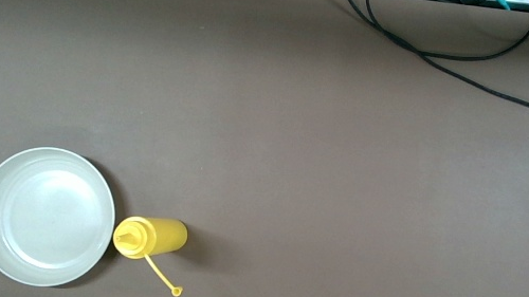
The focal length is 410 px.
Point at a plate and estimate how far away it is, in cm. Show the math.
Position in the image: (44, 212)
Opposite edges: (31, 285), (58, 149)
Size in pixels = √((58 − 31)² + (285 − 149)²) = 139 px
Actual size ≈ 19.8 cm
Depth = focal length × actual size / size in pixels = 410 × 19.8 / 139 = 58.4 cm
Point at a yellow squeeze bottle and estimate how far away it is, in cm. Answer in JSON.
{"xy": [141, 237], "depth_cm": 45.0}
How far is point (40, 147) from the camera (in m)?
0.60
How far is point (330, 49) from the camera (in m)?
0.61
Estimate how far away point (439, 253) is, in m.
0.60
